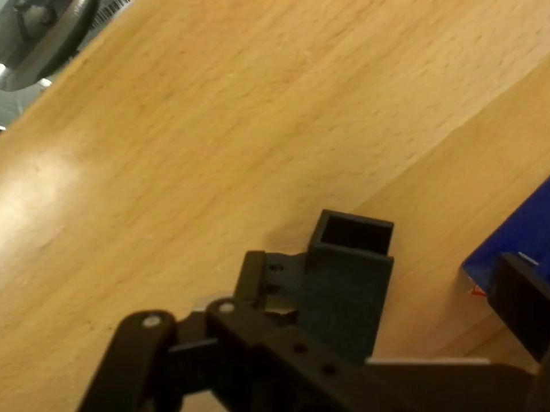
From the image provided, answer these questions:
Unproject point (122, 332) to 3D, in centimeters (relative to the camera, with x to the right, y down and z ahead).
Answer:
(-3.7, 3.1, 10.5)

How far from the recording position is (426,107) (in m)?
0.168

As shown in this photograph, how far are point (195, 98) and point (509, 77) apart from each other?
0.411 ft

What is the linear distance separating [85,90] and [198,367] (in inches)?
4.20

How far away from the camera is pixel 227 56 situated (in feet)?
0.509

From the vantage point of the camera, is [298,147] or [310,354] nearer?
[310,354]

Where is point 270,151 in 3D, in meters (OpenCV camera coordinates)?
(-0.002, -0.022, 0.170)

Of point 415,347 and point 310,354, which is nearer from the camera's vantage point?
point 310,354

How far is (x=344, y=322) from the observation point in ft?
0.516

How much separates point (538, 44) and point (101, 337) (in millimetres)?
226

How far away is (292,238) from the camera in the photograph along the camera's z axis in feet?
0.611

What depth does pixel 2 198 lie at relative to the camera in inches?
6.71

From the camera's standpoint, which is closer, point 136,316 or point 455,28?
point 136,316

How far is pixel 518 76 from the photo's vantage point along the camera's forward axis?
165 mm

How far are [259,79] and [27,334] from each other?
0.502ft

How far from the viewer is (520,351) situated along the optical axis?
0.221m

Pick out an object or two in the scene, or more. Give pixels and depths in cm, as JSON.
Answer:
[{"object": "worktop", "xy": [161, 143], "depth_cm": 16.6}]

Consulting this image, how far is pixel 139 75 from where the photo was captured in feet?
0.511
